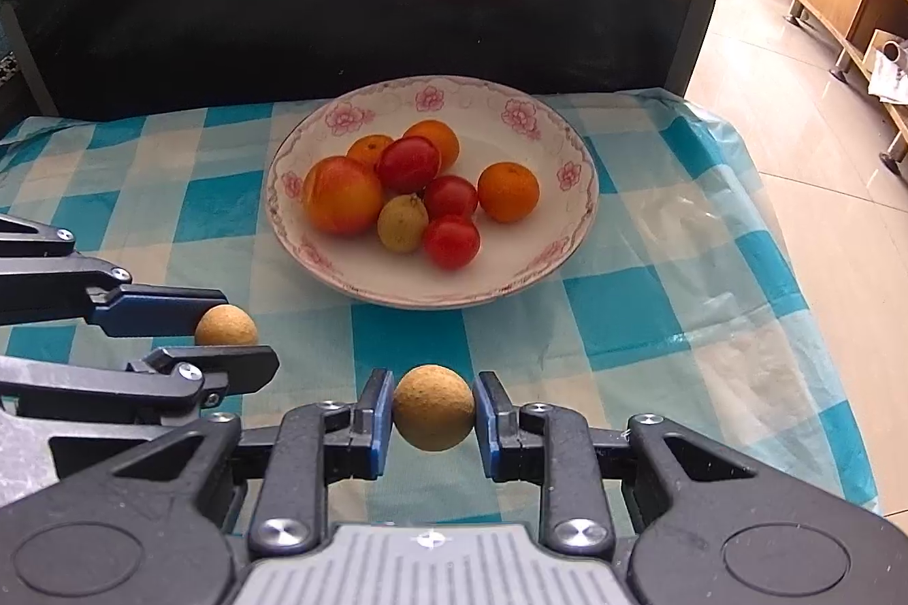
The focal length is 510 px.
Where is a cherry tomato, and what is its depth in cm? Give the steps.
Pixel: (450, 241)
Edge pixels: (432, 221), (471, 260)
Size in pixels = √((471 - 432)² + (260 - 221)²) = 55 px
True size ≈ 2.7 cm
Depth = focal length · true size / size in pixels = 510 · 2.7 / 55 = 25.0 cm
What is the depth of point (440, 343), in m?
0.244
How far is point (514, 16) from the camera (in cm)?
31.9
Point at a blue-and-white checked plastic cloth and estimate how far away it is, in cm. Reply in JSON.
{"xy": [681, 312], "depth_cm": 24.5}
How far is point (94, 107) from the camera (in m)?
0.407
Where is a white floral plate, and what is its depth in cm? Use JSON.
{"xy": [499, 122], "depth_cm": 31.8}
